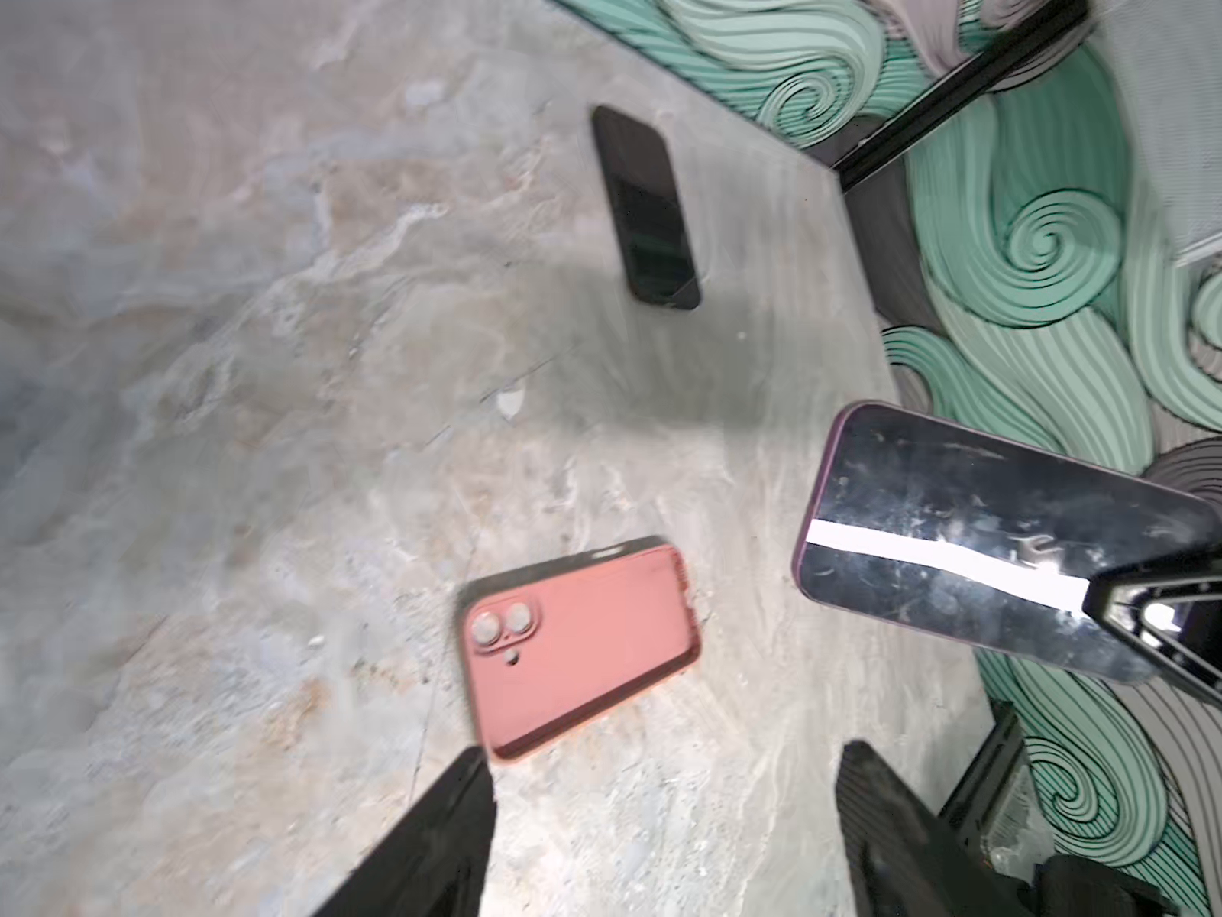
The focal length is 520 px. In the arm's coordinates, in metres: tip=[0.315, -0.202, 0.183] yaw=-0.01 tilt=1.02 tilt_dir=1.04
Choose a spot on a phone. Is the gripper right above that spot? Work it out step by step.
Phone: pixel (631, 144)
Spot straight below the gripper: (396, 724)
Error right in the image: about 0.101 m
Error up in the image: about 0.389 m
Image right, in the arm's axes = (cos(yaw), sin(yaw)) = (cos(-0.01), sin(-0.01)) = (1.000, -0.010)
Image up, in the arm's axes = (-sin(yaw), cos(yaw)) = (0.010, 1.000)
Move = error right * image right + error up * image up = 0.101 * (1.000, -0.010) + 0.389 * (0.010, 1.000) = (0.105, 0.388) m
New position = tip + move = (0.315, -0.202) + (0.105, 0.388) = (0.420, 0.186) m
Length of the move = sqrt(0.105^2 + 0.388^2) = 0.402 m
Lined up (within 0.02 m)? 0.402 >= 0.02, so no
